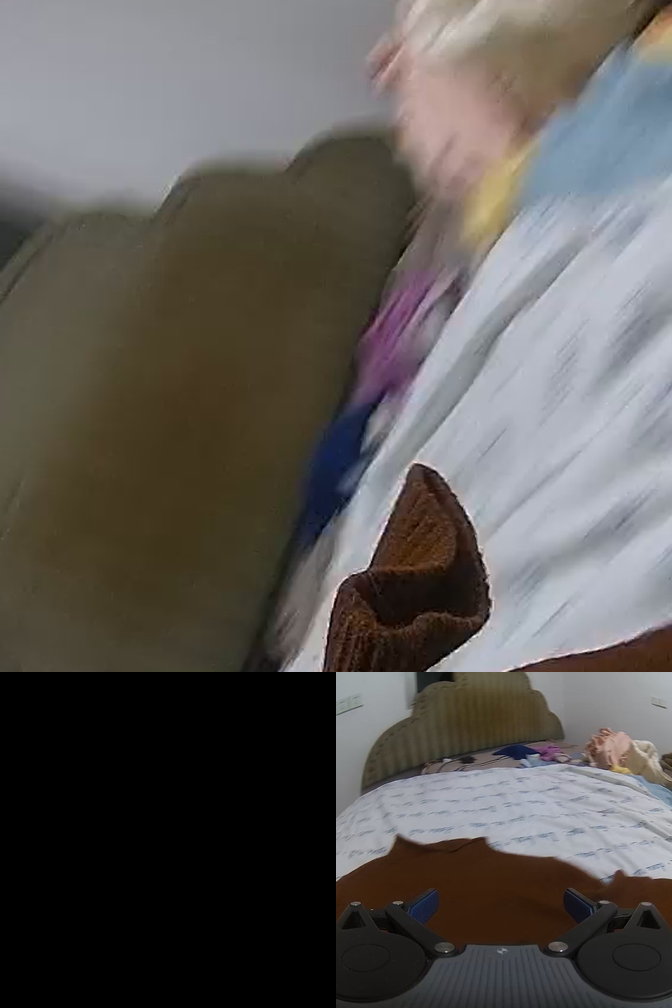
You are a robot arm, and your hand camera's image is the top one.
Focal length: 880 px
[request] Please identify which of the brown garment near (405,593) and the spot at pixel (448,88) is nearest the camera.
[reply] the brown garment near (405,593)
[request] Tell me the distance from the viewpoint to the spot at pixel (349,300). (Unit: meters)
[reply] about 1.98 metres
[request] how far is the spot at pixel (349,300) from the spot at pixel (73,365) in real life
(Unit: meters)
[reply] about 0.63 metres
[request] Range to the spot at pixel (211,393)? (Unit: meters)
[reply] about 1.75 metres
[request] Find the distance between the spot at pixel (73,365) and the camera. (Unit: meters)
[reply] about 1.71 metres
